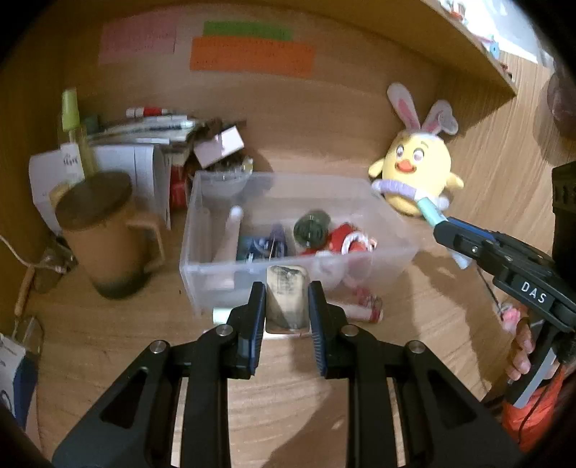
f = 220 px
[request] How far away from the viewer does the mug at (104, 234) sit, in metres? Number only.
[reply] 0.139
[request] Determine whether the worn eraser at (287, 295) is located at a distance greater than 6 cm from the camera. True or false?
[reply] True
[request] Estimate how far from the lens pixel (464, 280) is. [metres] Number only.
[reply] 0.296
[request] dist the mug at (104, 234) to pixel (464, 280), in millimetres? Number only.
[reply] 504
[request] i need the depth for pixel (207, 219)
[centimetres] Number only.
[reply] 29.0
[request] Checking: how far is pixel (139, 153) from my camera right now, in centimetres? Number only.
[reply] 18.9
